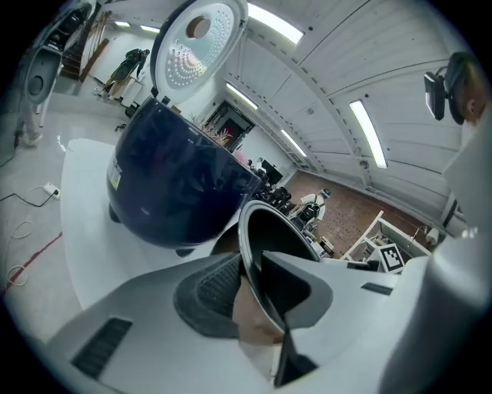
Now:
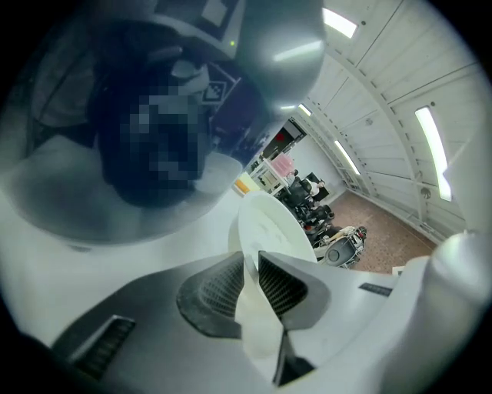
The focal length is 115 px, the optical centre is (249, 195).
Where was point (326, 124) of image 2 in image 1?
[272, 115]
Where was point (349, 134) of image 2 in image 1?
[293, 122]
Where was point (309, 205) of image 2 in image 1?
[267, 190]
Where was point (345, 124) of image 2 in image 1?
[289, 114]
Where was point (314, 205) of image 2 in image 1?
[271, 188]
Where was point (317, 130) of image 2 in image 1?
[265, 121]
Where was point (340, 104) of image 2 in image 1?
[284, 97]
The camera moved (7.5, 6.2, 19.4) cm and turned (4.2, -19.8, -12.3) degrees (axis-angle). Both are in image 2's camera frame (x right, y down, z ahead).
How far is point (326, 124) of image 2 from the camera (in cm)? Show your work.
Match in image 1: (272, 115)
Lens distortion: too large to triangulate
Depth ≈ 269.6 cm
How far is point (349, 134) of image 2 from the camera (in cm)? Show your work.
Match in image 1: (293, 122)
Lens distortion: too large to triangulate
Depth ≈ 229.1 cm
